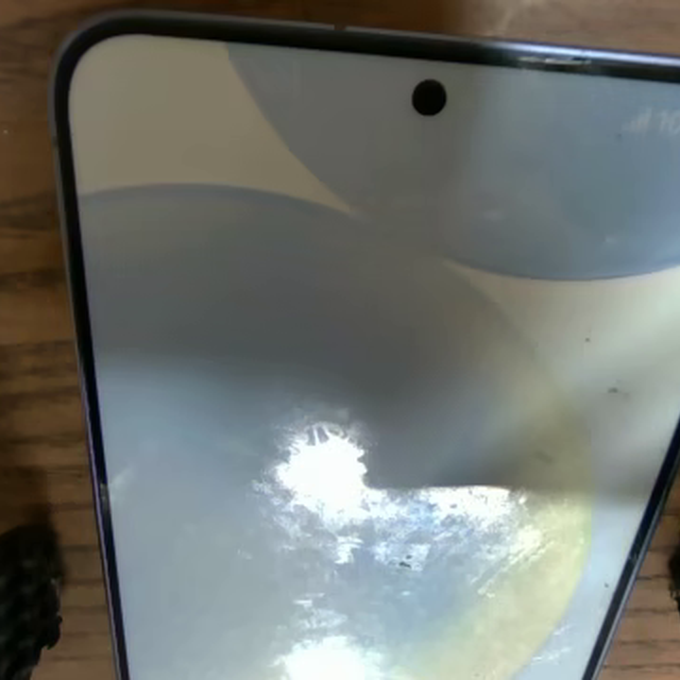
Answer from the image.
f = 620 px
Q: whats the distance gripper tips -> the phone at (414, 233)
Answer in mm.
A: 54 millimetres.
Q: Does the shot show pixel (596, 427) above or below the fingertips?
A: Above.
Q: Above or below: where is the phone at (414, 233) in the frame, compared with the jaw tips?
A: Above.
